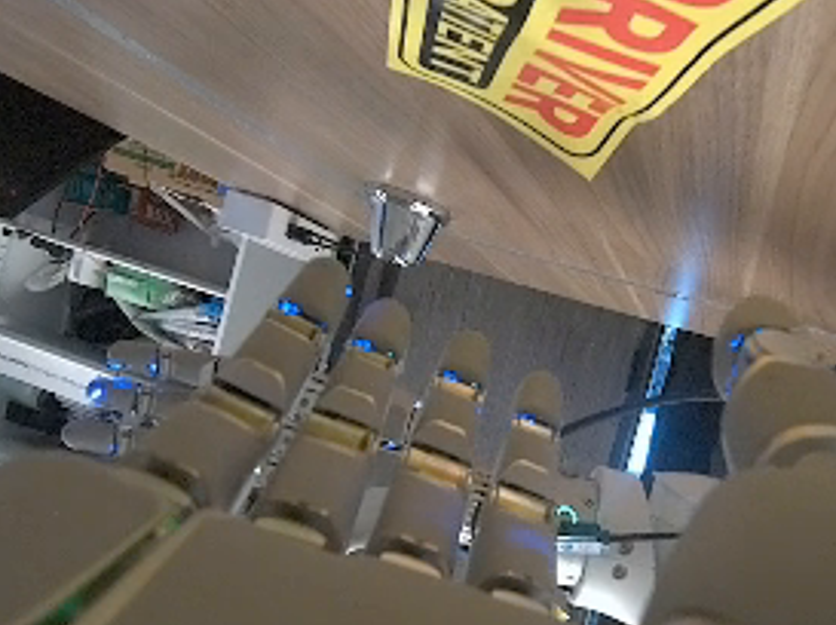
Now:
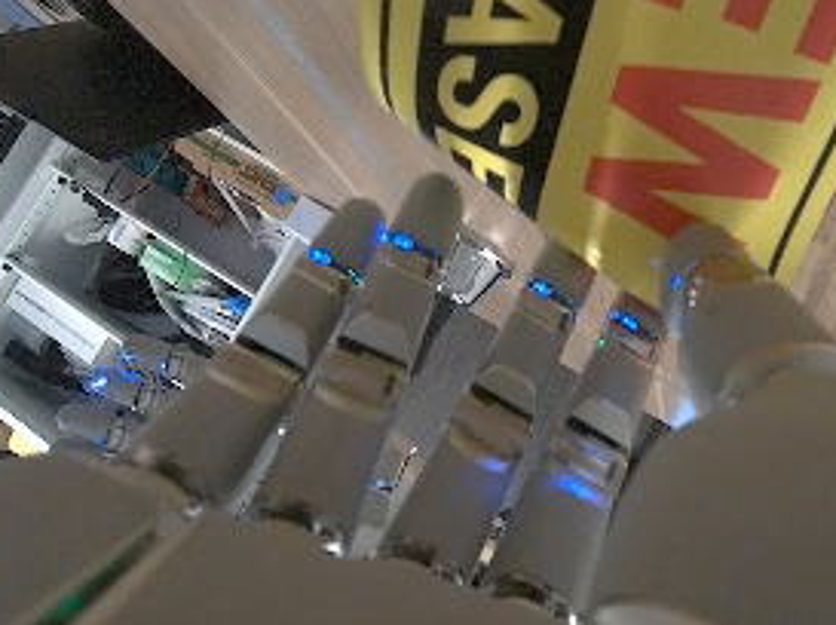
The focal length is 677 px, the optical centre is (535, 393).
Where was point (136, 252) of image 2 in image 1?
[100, 284]
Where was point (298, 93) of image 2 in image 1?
[172, 94]
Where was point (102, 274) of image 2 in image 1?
[74, 314]
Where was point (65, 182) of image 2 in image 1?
[11, 232]
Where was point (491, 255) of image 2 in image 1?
[423, 208]
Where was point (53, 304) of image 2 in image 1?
[35, 357]
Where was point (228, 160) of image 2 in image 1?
[161, 165]
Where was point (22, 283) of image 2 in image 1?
[1, 345]
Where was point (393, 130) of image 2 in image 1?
[276, 108]
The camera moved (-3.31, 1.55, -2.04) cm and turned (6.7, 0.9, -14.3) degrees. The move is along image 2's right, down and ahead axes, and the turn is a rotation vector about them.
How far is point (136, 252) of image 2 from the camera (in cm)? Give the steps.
In image 1: (100, 284)
Lens distortion: small, but non-square pixels can throw off triangulation
Depth by eye ≈ 208.7 cm
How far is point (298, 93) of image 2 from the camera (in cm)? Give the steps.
In image 1: (172, 94)
Lens distortion: small, but non-square pixels can throw off triangulation
Depth by eye ≈ 51.0 cm
